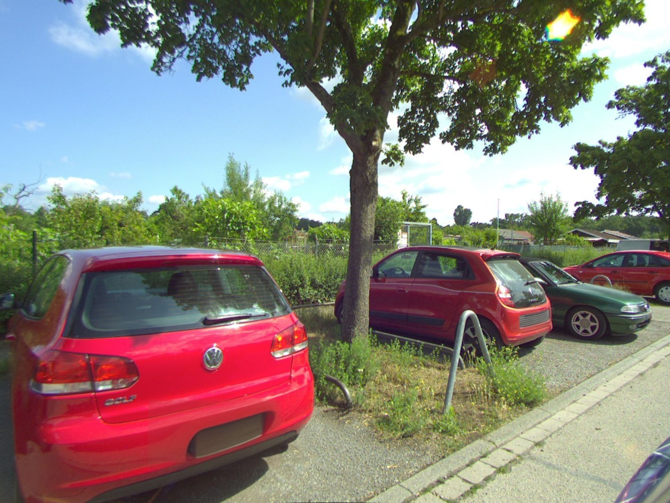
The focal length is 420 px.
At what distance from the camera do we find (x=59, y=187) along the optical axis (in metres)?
10.2

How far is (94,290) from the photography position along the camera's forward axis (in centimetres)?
221

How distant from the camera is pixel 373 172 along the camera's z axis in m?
5.07

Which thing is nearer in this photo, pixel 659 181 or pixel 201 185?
pixel 659 181

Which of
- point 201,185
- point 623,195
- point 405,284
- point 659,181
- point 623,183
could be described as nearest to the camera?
point 405,284

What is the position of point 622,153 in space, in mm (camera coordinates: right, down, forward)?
(11369, -3741, 16485)

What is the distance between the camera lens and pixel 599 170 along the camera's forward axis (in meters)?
17.2

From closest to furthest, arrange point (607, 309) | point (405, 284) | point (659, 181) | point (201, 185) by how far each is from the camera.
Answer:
point (405, 284), point (607, 309), point (659, 181), point (201, 185)

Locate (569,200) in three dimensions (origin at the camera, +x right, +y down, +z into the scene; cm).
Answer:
(1643, -346, 2920)

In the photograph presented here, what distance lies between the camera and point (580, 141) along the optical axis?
1803 centimetres

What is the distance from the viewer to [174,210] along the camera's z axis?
731 inches

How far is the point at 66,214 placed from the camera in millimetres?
10192

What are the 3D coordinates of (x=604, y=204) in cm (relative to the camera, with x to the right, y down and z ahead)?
(1198, -201, 1853)

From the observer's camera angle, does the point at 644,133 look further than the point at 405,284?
Yes

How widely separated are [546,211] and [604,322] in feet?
83.6

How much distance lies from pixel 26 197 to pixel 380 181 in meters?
13.1

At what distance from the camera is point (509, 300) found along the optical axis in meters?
5.52

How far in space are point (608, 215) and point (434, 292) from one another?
639 inches

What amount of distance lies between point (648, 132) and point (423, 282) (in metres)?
14.6

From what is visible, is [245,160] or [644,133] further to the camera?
[245,160]

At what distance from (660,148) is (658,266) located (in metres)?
5.61

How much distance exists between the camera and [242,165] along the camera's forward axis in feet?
106

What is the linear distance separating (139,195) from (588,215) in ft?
62.2
